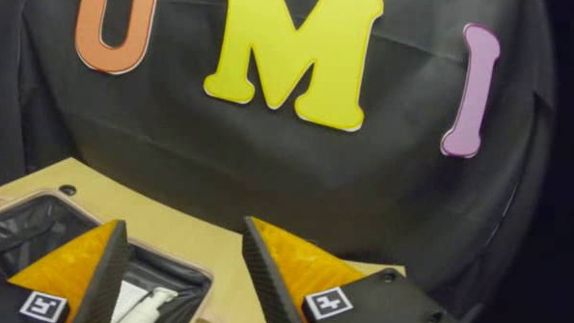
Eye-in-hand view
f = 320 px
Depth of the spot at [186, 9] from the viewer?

roughly 27.2 inches

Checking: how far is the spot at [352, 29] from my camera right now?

roughly 24.6 inches

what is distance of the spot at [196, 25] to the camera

roughly 27.6 inches

